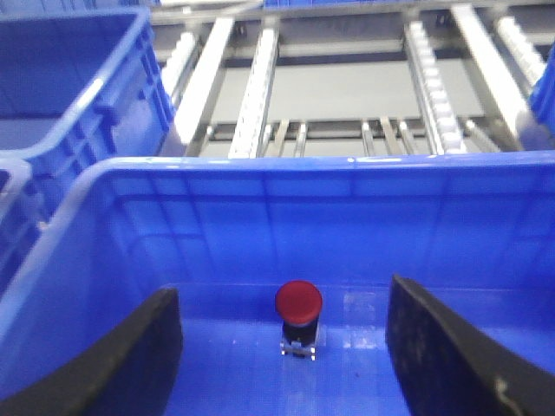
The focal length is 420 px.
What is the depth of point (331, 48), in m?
0.900
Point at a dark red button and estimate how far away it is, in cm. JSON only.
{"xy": [297, 298], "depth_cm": 33.6}
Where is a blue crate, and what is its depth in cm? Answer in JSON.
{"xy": [83, 97], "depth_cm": 41.8}
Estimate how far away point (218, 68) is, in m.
0.769
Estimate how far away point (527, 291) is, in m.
0.401
